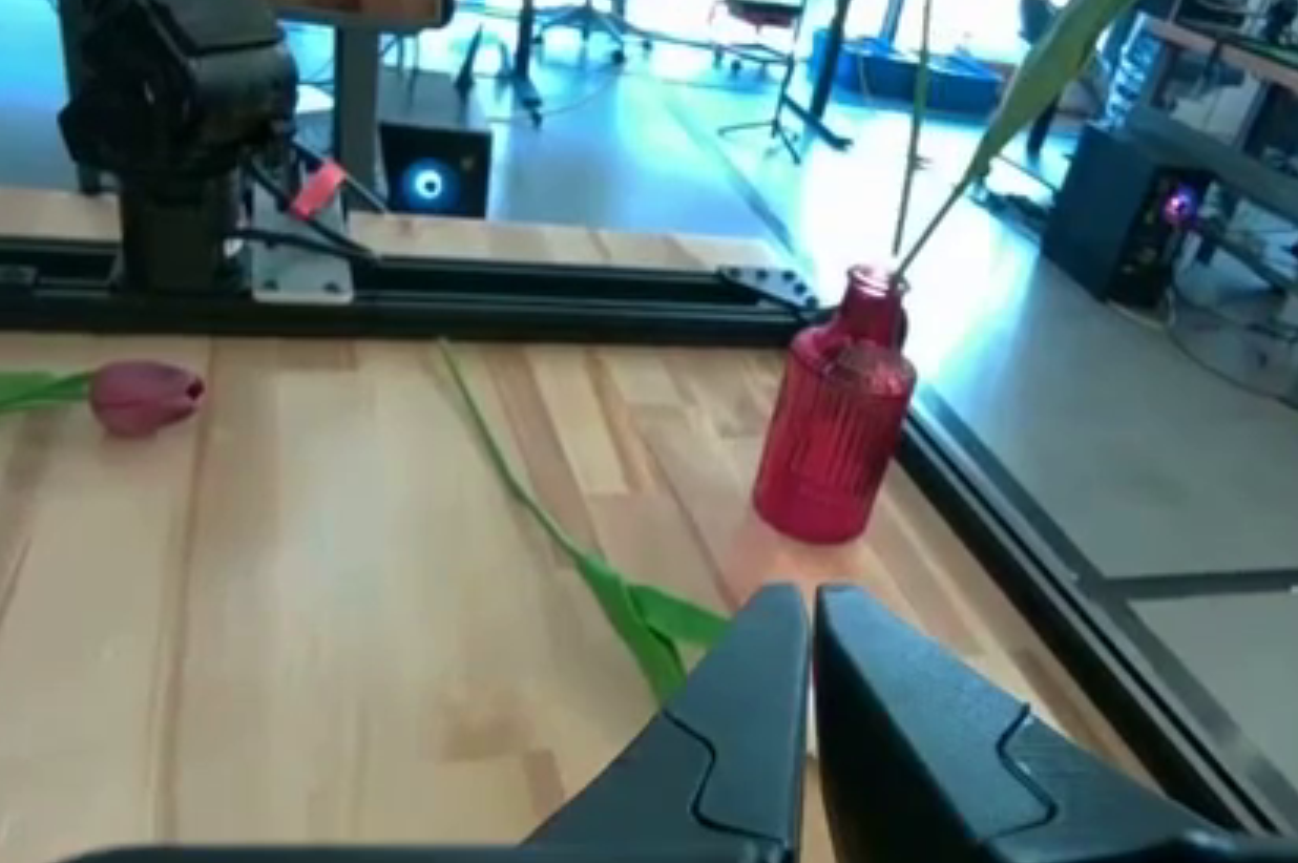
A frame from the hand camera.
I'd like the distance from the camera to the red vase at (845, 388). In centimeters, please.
45.6 cm
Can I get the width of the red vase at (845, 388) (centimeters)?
5.8 cm
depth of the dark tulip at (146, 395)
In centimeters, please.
44.1 cm
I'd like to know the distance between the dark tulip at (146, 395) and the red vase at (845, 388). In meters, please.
0.304 m
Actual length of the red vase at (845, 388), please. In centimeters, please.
12.8 cm
